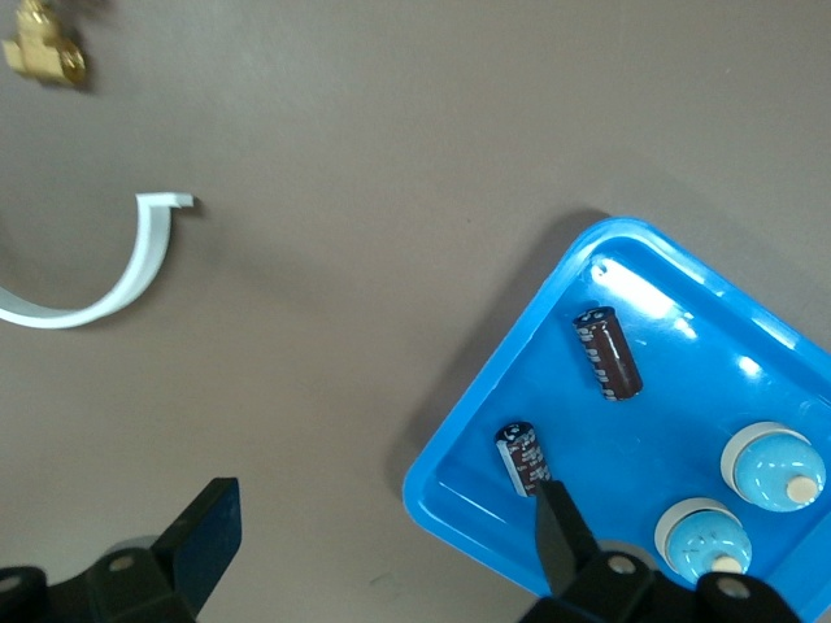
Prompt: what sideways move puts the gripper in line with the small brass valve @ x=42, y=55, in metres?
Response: left by 0.222 metres

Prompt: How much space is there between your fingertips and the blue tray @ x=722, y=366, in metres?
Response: 0.315 metres

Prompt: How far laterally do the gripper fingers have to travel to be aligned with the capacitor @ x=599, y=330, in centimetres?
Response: right by 13.1 centimetres

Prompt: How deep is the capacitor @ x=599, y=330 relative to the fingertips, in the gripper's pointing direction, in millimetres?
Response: 177 millimetres

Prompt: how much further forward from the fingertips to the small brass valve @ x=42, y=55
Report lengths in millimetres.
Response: 162 millimetres

